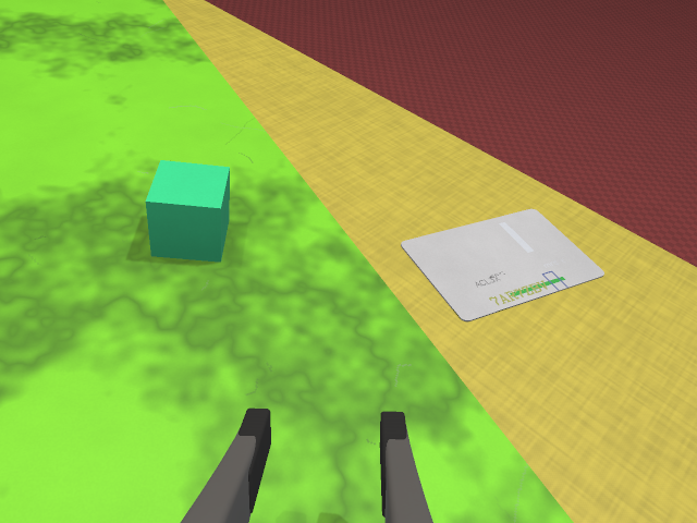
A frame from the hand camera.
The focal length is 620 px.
Question: how far to pixel [268, 290] from gripper tips in each direction
[a] left: 3.0 centimetres / up: 0.9 centimetres / forward: 9.1 centimetres [b] right: 3.0 centimetres / up: 0.9 centimetres / forward: 9.1 centimetres
Answer: [a] left: 3.0 centimetres / up: 0.9 centimetres / forward: 9.1 centimetres

Question: Which way to the card from the tool tip, left or right?
[a] left [b] right
Answer: [b] right

Question: What's the spacing between the jaw tips and the block?
[a] 21.7 centimetres [b] 6.1 centimetres [c] 3.3 centimetres [d] 11.5 centimetres
Answer: [d] 11.5 centimetres

Question: In gripper coordinates, how is pixel [204, 298] offset from the fingertips?
[a] right: 5.4 centimetres / up: 0.9 centimetres / forward: 8.2 centimetres [b] left: 5.4 centimetres / up: 0.9 centimetres / forward: 8.2 centimetres
Answer: [b] left: 5.4 centimetres / up: 0.9 centimetres / forward: 8.2 centimetres

Question: From fingertips to pixel [467, 373], what's the distance?
[a] 8.8 centimetres [b] 16.1 centimetres
Answer: [a] 8.8 centimetres

Question: remaining gripper advance to the card?
[a] 19.3 centimetres [b] 6.1 centimetres [c] 13.1 centimetres [d] 8.9 centimetres
Answer: [c] 13.1 centimetres

